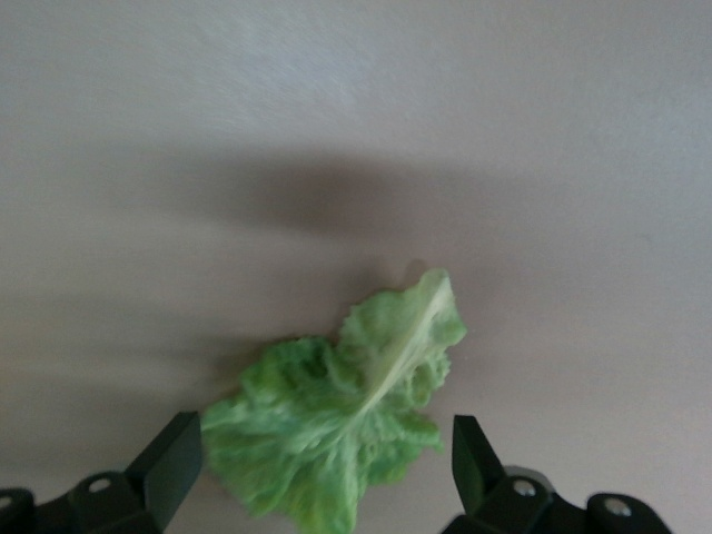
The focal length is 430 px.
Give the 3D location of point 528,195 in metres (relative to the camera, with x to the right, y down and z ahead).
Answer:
(0.085, -0.037, 0.214)

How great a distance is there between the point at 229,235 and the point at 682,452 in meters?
0.313

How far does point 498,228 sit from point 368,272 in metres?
0.070

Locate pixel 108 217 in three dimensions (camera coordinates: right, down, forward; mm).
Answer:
(-116, -24, 197)

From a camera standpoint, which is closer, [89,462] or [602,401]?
[89,462]

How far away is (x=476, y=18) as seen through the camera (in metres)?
0.187

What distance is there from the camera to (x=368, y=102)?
19.3 centimetres

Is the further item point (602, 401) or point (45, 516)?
point (602, 401)

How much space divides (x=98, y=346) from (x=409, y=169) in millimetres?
179

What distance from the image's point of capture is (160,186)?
0.196 meters

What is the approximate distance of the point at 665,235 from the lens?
229 millimetres

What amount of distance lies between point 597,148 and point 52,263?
26.8cm

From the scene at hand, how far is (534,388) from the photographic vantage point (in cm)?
25.1

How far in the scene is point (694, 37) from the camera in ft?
0.651

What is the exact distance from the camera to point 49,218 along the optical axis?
19.5 cm

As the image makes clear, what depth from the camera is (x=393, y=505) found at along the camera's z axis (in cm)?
26.9

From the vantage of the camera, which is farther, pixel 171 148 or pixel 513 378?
pixel 513 378
